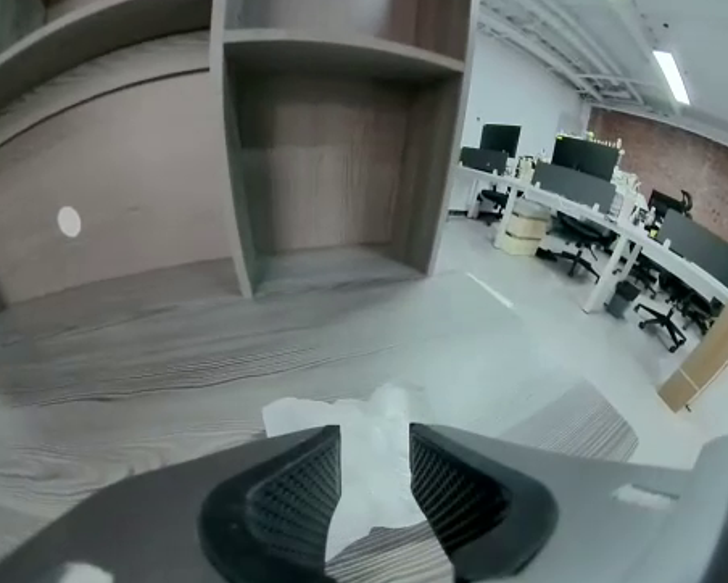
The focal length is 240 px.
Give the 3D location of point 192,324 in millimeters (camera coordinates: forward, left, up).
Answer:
(229, 185, -33)

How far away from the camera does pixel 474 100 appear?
2649 millimetres

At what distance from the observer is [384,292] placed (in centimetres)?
30.0

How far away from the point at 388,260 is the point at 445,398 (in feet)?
0.80

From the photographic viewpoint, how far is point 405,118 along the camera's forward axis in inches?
12.96

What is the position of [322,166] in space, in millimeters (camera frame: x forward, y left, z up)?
(341, 62, 187)

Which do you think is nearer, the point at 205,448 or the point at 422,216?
the point at 205,448

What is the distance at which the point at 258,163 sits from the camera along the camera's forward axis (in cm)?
30.7

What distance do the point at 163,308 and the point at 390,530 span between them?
12.55 inches

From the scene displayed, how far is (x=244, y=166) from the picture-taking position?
11.73 inches

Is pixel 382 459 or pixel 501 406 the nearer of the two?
pixel 382 459

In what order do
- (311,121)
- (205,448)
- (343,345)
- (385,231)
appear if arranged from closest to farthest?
(205,448) → (343,345) → (311,121) → (385,231)

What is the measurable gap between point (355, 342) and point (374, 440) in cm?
9.6

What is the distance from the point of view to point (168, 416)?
142mm

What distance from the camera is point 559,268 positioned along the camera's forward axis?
7.319 feet

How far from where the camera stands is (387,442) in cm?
14.5

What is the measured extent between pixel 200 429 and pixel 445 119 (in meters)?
0.39

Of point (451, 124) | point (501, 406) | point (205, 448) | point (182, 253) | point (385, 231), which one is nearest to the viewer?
point (205, 448)

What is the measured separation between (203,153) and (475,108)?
3.81 meters

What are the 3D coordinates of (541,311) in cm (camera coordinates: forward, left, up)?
(151.6, -129.9, -13.4)

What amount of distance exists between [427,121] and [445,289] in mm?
230

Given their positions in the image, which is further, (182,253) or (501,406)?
(182,253)

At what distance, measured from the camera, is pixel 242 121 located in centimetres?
26.8
